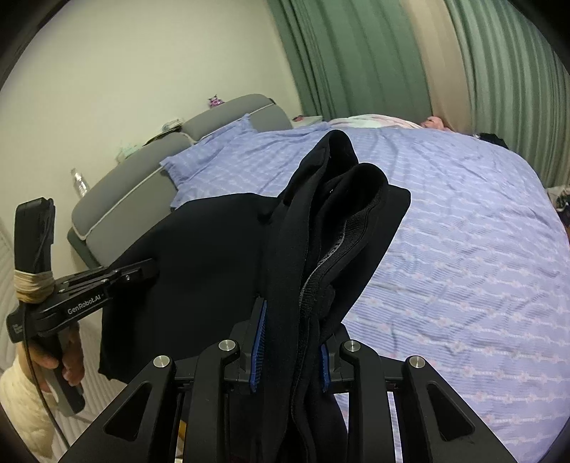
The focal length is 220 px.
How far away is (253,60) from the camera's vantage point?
1.65 m

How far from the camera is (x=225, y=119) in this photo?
1.31m

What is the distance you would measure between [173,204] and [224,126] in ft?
2.18

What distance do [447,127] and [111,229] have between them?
2694 mm

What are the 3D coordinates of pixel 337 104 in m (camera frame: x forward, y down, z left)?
(1.962, -1.489, -0.530)

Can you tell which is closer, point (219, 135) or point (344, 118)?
point (219, 135)

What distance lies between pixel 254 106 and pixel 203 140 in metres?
0.64

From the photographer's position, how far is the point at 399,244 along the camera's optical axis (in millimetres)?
527

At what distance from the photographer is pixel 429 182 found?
0.68 metres

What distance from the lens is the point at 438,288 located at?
40.9cm

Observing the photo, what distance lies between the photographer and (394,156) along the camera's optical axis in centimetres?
87.3

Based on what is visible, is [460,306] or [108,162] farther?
[108,162]

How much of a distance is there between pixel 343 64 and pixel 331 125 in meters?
0.85

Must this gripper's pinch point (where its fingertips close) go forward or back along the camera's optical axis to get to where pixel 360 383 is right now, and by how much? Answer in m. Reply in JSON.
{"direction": "back", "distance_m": 0.075}

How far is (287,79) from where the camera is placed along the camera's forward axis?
6.731 ft

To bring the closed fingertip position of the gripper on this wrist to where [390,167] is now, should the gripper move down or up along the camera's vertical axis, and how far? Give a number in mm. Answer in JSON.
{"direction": "up", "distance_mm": 353}

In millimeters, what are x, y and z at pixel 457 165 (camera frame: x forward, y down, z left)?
(716, -349, -757)

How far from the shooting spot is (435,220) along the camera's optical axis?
54.1 cm

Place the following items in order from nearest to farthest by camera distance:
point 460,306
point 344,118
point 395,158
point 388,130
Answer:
1. point 460,306
2. point 395,158
3. point 388,130
4. point 344,118

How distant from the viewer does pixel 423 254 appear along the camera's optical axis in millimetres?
482

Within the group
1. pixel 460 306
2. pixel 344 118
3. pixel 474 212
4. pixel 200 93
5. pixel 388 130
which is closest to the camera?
pixel 460 306

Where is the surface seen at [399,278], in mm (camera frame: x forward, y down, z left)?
(462, 80, -261)

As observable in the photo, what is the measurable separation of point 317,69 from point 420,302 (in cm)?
236.1

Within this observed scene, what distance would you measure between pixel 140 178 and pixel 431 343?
1386 millimetres

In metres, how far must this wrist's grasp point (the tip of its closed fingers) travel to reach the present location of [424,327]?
0.39

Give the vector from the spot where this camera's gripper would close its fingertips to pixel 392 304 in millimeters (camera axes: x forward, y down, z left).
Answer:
(297, 96, -227)

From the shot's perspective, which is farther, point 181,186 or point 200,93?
point 200,93
